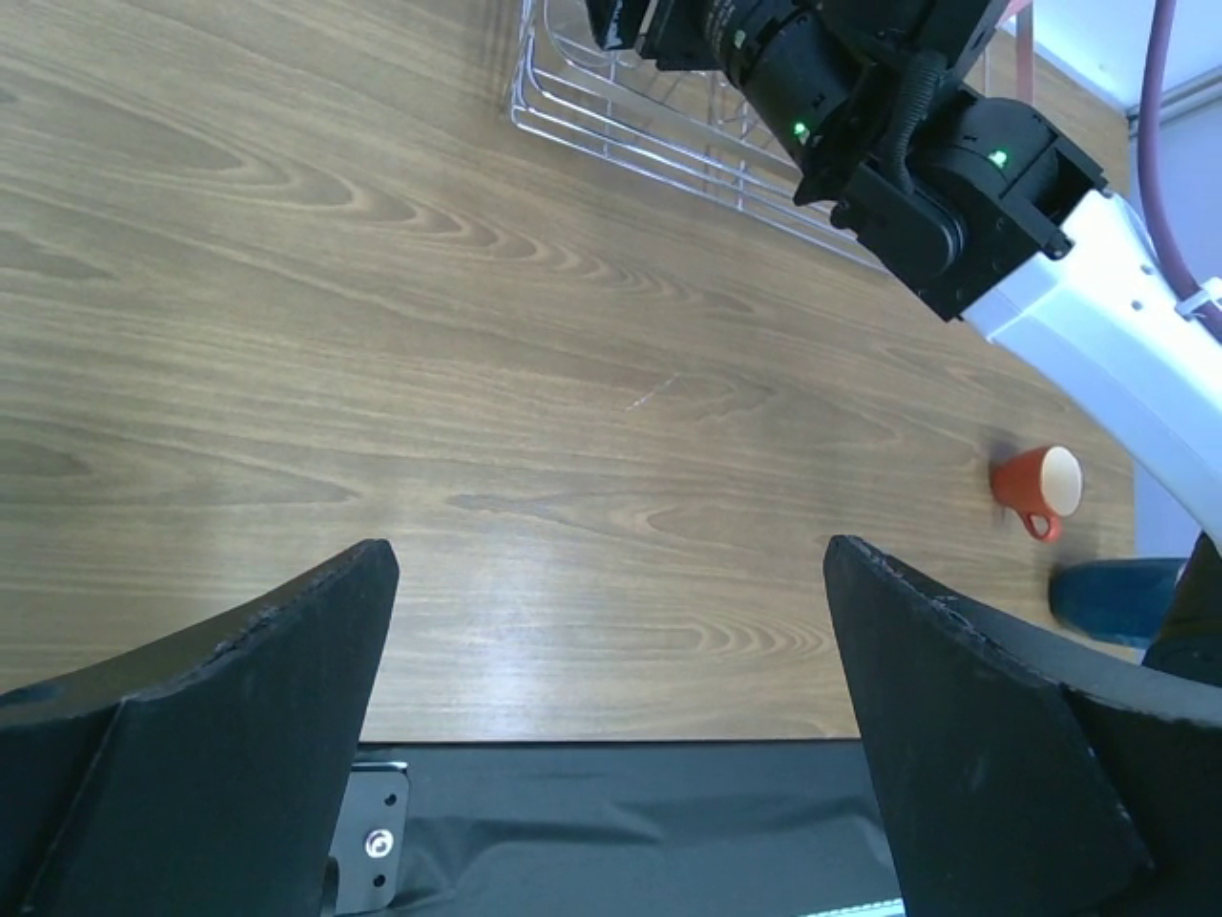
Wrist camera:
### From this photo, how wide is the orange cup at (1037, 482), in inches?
2.6 inches

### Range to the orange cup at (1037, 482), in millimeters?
637 millimeters

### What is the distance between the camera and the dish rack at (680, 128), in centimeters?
53.7 centimeters

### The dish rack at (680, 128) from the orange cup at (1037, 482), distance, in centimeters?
42.0 centimeters

